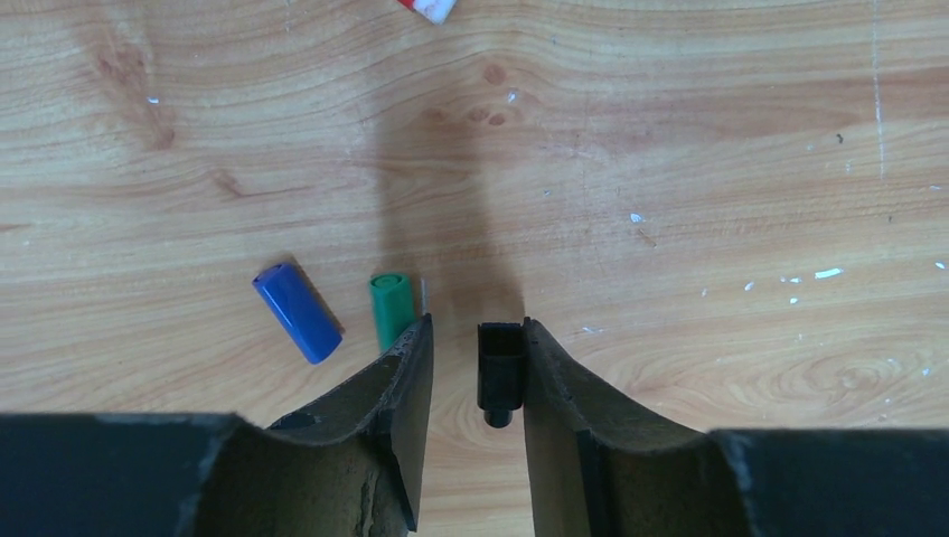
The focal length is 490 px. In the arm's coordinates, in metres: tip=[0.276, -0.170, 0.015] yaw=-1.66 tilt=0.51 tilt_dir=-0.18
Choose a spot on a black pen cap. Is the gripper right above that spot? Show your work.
Black pen cap: pixel (500, 367)
Going straight down, the gripper lands at: (478, 329)
Gap right in the picture ≈ 0.005 m
Gap up in the picture ≈ -0.001 m
Picture right, in the arm's axes = (cos(yaw), sin(yaw)) = (cos(-1.66), sin(-1.66)) = (-0.089, -0.996)
Picture up, in the arm's axes = (-sin(yaw), cos(yaw)) = (0.996, -0.089)
Move = gap right × picture right + gap up × picture up = 0.005 × (-0.089, -0.996) + (-0.001) × (0.996, -0.089) = (-0.001, -0.005) m
Target = tip + move = (0.276, -0.170) + (-0.001, -0.005) = (0.275, -0.175) m
Length of the move = √((-0.001)² + (-0.005)²) = 0.005 m
Lined up (within 0.02 m)? 0.005 < 0.02, so yes
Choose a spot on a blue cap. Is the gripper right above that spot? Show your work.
Blue cap: pixel (297, 313)
Going straight down, the gripper lands at: (478, 329)
Gap right in the picture ≈ -0.053 m
Gap up in the picture ≈ 0.008 m
Picture right, in the arm's axes = (cos(yaw), sin(yaw)) = (cos(-1.66), sin(-1.66)) = (-0.089, -0.996)
Picture up, in the arm's axes = (-sin(yaw), cos(yaw)) = (0.996, -0.089)
Move = gap right × picture right + gap up × picture up = -0.053 × (-0.089, -0.996) + 0.008 × (0.996, -0.089) = (0.013, 0.052) m
Target = tip + move = (0.276, -0.170) + (0.013, 0.052) = (0.289, -0.118) m
Length of the move = √(0.013² + 0.052²) = 0.054 m
Lined up (within 0.02 m)? 0.054 ≥ 0.02, so no
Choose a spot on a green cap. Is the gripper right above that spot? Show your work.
Green cap: pixel (391, 309)
Going straight down, the gripper lands at: (478, 329)
Gap right in the picture ≈ -0.026 m
Gap up in the picture ≈ 0.008 m
Picture right, in the arm's axes = (cos(yaw), sin(yaw)) = (cos(-1.66), sin(-1.66)) = (-0.089, -0.996)
Picture up, in the arm's axes = (-sin(yaw), cos(yaw)) = (0.996, -0.089)
Move = gap right × picture right + gap up × picture up = -0.026 × (-0.089, -0.996) + 0.008 × (0.996, -0.089) = (0.010, 0.025) m
Target = tip + move = (0.276, -0.170) + (0.010, 0.025) = (0.286, -0.145) m
Length of the move = √(0.010² + 0.025²) = 0.027 m
Lined up (within 0.02 m)? 0.027 ≥ 0.02, so no
